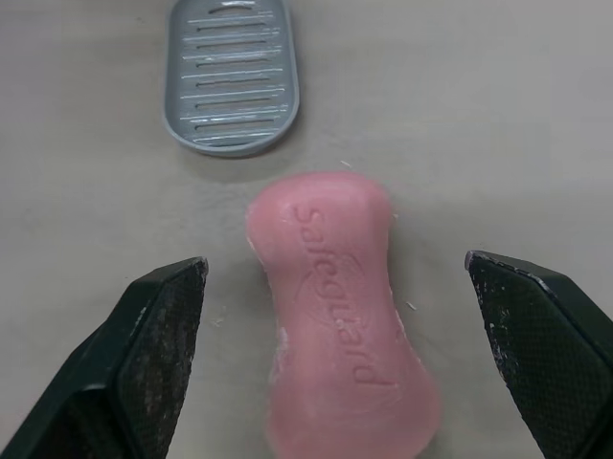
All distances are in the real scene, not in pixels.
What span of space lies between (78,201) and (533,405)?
15.3 cm

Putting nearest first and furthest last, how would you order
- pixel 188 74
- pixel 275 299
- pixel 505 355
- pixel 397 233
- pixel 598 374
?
1. pixel 598 374
2. pixel 505 355
3. pixel 275 299
4. pixel 397 233
5. pixel 188 74

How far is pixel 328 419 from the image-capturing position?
0.289ft

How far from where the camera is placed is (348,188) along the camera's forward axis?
0.388ft

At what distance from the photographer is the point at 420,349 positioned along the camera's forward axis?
11.1 centimetres

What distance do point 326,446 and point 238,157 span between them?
0.340 ft

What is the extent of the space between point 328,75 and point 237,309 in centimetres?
10.6

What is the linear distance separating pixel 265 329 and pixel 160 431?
0.172 feet

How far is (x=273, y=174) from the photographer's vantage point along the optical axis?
143 mm

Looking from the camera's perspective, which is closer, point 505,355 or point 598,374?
point 598,374

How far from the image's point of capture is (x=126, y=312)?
0.217ft

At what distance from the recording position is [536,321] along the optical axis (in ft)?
0.233

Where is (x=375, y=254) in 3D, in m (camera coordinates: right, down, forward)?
(0.020, 0.007, 0.110)

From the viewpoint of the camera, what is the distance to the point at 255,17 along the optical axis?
174 millimetres

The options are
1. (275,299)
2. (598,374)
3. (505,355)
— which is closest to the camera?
(598,374)

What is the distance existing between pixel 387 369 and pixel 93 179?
0.126 metres

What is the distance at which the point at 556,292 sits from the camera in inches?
2.70

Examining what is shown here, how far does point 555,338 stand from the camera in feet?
0.217

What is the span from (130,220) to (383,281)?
0.302ft

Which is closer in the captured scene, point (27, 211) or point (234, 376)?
point (234, 376)

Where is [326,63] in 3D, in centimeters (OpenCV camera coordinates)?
(0.8, -7.4, 16.5)

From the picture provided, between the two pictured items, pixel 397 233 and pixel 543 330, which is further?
pixel 397 233

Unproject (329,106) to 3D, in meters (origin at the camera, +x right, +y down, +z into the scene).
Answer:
(0.009, -0.051, 0.155)
